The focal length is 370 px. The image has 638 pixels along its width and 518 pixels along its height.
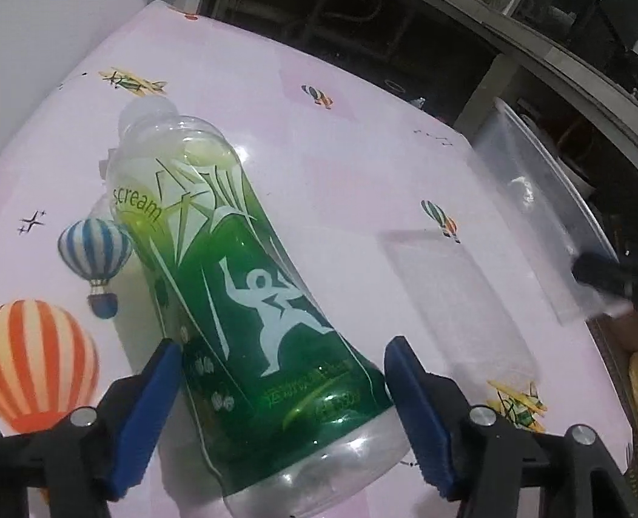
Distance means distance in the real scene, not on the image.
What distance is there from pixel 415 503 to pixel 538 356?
19.2 cm

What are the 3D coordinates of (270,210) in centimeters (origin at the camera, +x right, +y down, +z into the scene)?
(-3.2, -3.2, 24.4)

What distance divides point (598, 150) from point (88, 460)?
1616 mm

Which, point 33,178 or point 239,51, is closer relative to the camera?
point 33,178

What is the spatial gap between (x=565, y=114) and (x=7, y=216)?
1.470m

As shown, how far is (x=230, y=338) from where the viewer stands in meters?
0.106

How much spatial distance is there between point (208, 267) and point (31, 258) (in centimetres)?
10.6

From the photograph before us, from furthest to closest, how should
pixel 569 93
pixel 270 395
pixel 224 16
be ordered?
pixel 224 16 → pixel 569 93 → pixel 270 395

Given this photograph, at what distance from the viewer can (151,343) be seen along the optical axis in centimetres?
14.9

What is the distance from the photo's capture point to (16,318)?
0.396 ft

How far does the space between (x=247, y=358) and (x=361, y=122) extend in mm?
382

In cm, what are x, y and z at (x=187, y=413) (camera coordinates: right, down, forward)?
(-5.3, 6.4, 13.7)

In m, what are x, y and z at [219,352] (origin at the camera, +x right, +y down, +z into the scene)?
(-0.029, 0.028, 0.105)

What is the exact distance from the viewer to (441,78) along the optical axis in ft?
4.760

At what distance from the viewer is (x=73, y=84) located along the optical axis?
243 mm

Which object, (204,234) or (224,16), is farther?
(224,16)

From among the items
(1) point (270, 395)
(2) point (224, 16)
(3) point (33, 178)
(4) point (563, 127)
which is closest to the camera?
(1) point (270, 395)

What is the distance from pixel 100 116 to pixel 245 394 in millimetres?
242

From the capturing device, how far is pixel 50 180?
174mm

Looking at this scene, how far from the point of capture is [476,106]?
1.105 metres

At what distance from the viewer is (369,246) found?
26.6 cm

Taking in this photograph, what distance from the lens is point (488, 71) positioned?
1.057m
